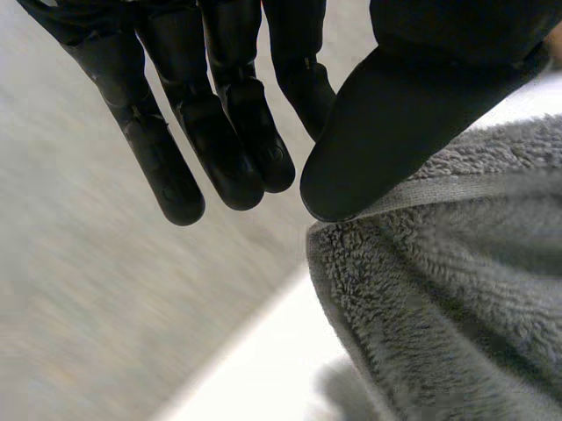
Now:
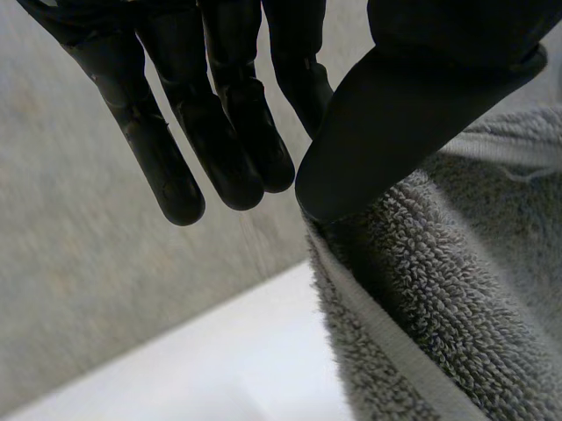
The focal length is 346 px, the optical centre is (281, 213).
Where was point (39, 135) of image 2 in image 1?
out of view
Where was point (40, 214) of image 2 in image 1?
[14, 306]
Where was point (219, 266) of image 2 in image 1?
[227, 295]
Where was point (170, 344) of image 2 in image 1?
[202, 396]
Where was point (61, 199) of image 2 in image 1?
[33, 282]
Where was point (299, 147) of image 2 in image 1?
hidden
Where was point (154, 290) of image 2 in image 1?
[167, 344]
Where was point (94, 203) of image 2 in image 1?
[71, 275]
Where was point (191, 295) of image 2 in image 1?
[208, 335]
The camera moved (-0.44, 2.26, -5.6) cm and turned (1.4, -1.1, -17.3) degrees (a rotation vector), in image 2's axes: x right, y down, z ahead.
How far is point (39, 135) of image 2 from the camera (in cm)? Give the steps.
Match in image 1: out of view, so can't triangulate
Depth by eye ≈ 49.8 cm
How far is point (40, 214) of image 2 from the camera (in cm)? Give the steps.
Match in image 1: (14, 306)
Lens distortion: small
Without the rotation = (14, 306) rotated by (-1.4, 1.1, 17.3) degrees = (7, 232)
Shift in x = 7 − 40 = -33 px
Pixels from centre = 7 − 281 = -274 px
Depth = (focal length × move right − pixels from centre × move ahead) ÷ shift = (346 × (-0.44) − (-274) × (-5.6)) ÷ (-33) = (-152.24 − 1534.4) ÷ (-33) = -1686.64 ÷ (-33) = 51.1 cm
